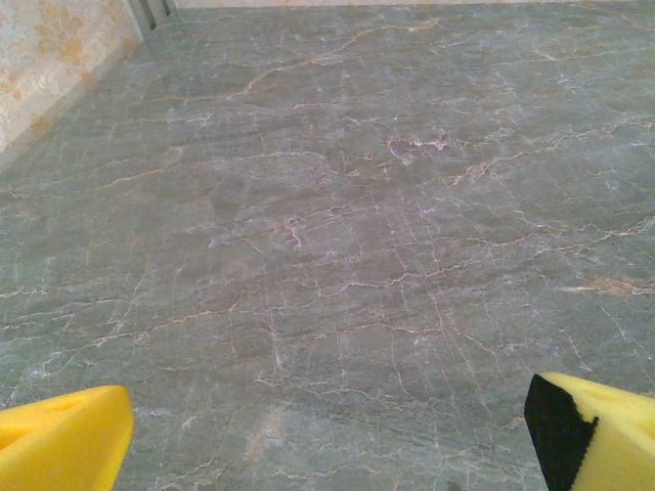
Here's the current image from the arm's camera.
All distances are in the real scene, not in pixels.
- Tell me how far it is between the point at (27, 204) and the point at (610, 389). Reply in plain English.
- I'd say 312 mm.
- What is the distance between the camera and the point at (343, 101)? Reply in plain English.
- Around 294 mm.
- the depth at the point at (342, 51)? Reply in plain English.
- Depth: 342 mm.
- Given 200 mm, is the point at (610, 389) nearer the camera than that? (yes/no)
- yes
- i need the depth for the point at (526, 109)
Reply in plain English.
- It's 265 mm away.
- Q: distance between the point at (390, 165) and the point at (343, 101)? Reply in plain English.
- Straight line: 79 mm.
